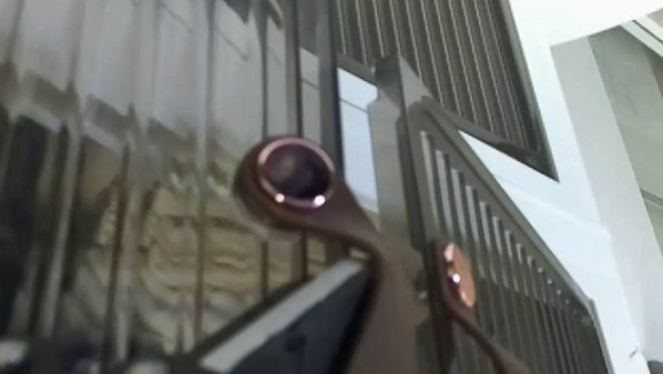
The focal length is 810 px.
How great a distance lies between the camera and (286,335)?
0.373 feet

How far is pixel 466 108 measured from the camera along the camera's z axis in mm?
364

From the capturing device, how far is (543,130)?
1.303 ft

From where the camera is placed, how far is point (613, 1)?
2.075ft

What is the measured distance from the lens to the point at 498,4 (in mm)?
448

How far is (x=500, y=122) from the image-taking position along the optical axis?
37.8cm

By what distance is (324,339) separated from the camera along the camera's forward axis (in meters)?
0.112

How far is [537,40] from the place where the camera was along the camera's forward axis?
45.1cm
